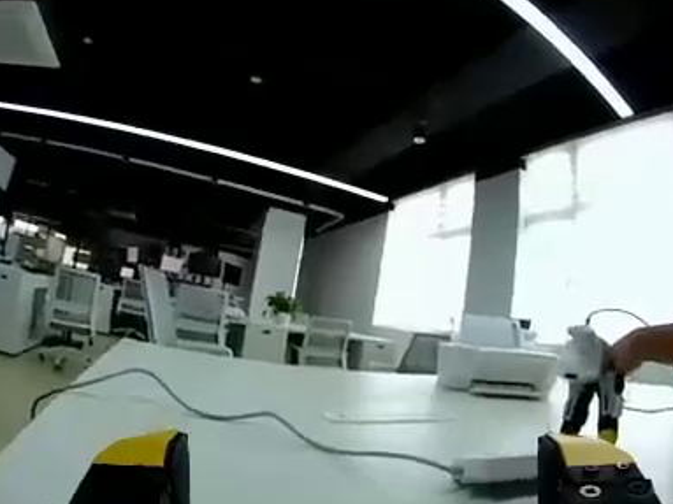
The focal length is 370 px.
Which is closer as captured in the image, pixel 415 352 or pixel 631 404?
pixel 631 404

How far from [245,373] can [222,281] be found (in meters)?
5.30

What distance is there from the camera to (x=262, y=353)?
10.333 feet

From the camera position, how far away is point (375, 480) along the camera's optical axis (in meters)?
0.37

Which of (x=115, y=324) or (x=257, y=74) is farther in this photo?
(x=115, y=324)

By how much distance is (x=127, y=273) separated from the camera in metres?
5.25

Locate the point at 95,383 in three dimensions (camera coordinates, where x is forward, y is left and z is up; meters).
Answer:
(0.498, 0.410, -0.215)

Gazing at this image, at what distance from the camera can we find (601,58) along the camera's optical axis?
1.77 m

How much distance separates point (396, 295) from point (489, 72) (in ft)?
9.80

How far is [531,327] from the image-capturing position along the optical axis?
269.2 centimetres

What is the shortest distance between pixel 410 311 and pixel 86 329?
3453 mm

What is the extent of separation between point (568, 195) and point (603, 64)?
1187 millimetres

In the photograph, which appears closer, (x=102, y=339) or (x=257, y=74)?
(x=257, y=74)

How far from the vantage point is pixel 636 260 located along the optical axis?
1.98 m

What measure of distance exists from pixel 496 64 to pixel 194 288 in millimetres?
2961

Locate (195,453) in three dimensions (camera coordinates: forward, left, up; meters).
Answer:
(0.358, 0.166, -0.230)

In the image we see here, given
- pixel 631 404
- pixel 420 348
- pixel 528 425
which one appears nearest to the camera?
pixel 528 425

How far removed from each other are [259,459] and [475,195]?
372.7cm

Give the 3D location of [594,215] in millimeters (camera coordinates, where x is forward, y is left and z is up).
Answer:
(2375, -2012, 313)

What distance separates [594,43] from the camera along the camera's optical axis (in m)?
1.68

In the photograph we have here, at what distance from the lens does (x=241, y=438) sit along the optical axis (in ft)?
1.46

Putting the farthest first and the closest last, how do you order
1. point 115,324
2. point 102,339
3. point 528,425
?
1. point 115,324
2. point 102,339
3. point 528,425

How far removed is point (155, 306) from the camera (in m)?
1.31
